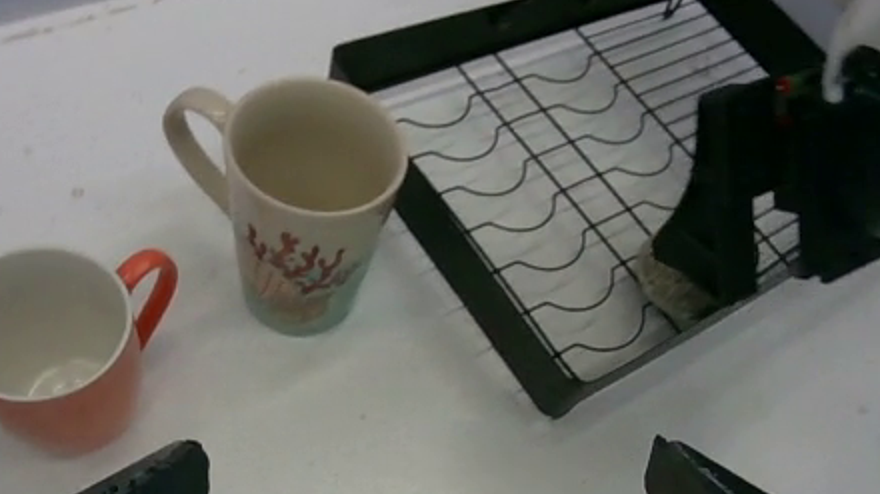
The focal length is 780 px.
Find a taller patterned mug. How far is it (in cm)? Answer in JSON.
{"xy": [315, 151], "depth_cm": 44.0}
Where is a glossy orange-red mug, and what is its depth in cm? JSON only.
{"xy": [47, 337], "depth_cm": 39.9}
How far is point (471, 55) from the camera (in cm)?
60.7
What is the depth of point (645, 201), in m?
0.593
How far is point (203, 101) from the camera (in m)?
0.407
